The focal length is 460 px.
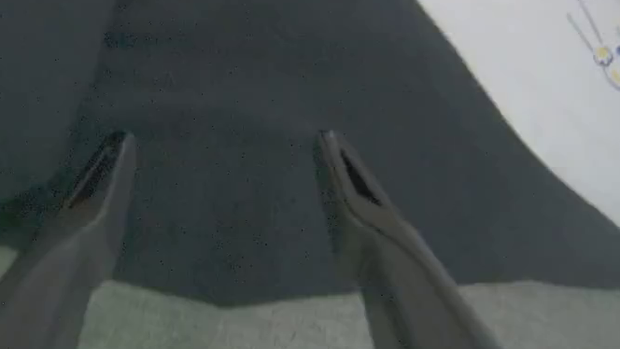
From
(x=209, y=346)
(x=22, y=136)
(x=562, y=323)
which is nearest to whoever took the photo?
(x=22, y=136)

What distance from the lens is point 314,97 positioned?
161 mm

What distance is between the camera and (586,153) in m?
0.233

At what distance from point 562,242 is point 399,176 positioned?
8.0 cm

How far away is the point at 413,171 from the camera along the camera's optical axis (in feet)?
0.590

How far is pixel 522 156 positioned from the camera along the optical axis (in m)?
0.208

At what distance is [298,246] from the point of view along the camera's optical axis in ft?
0.491

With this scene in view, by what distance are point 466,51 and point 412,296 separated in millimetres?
148

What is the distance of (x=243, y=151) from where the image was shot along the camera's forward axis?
5.70 inches

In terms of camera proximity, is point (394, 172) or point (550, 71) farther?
point (550, 71)

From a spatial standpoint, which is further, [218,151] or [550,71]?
[550,71]

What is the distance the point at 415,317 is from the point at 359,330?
0.266ft

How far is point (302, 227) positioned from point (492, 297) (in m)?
0.084

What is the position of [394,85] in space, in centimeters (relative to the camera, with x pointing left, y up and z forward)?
(-3.1, 3.4, 17.9)

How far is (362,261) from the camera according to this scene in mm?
97

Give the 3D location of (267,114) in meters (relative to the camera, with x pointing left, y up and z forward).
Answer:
(0.014, 0.020, 0.149)

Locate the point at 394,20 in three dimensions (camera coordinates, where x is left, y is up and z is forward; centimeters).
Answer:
(-3.2, 6.0, 18.1)

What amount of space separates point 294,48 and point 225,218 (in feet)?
0.208

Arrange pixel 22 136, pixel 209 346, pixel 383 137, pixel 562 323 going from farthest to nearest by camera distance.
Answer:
pixel 562 323
pixel 383 137
pixel 209 346
pixel 22 136

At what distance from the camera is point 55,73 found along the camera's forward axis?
11.5 cm

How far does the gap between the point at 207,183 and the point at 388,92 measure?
0.078 m

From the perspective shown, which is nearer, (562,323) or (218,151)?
(218,151)

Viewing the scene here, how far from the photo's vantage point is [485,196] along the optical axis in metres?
0.194
